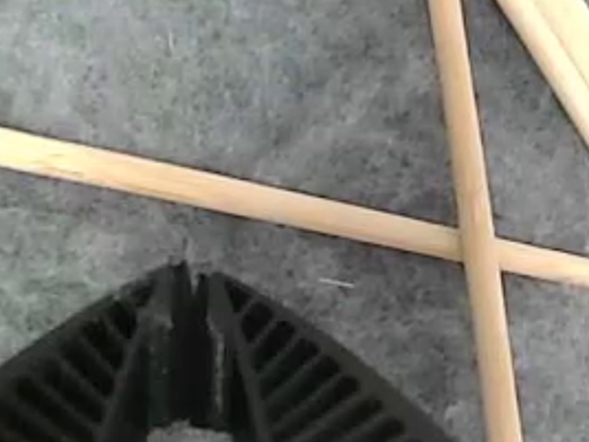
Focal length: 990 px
**Where along the depth axis is the point at <524, 95>, counting from the camera?**
7.3 inches

**Where along the depth axis is the point at <91, 210>, counting from the camera?**
5.9 inches

**Where along the depth axis is the point at <330, 311>, counting from the camera?**
6.5 inches

